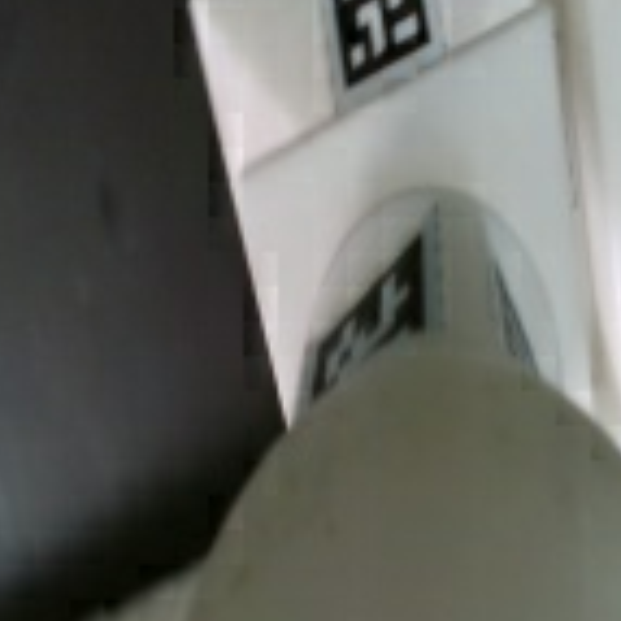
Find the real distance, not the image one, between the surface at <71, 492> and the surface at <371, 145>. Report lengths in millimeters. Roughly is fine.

Approximately 129 mm.

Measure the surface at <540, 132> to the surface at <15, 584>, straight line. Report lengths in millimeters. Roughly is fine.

Roughly 175 mm in a straight line.

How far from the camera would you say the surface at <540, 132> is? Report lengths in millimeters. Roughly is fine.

Somewhere near 116 mm.

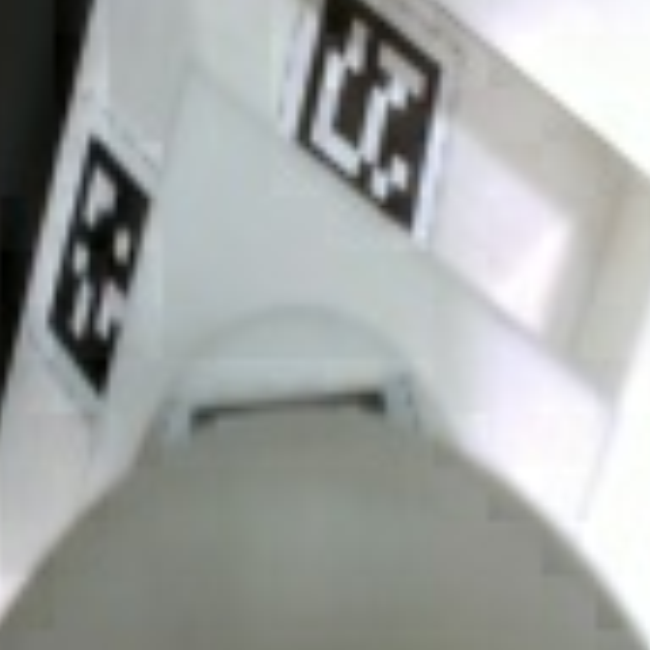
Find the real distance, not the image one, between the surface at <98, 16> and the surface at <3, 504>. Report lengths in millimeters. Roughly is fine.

Approximately 51 mm.

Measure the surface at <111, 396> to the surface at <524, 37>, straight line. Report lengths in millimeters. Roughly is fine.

Roughly 73 mm in a straight line.

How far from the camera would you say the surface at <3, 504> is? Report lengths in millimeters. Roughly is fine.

Somewhere near 185 mm.

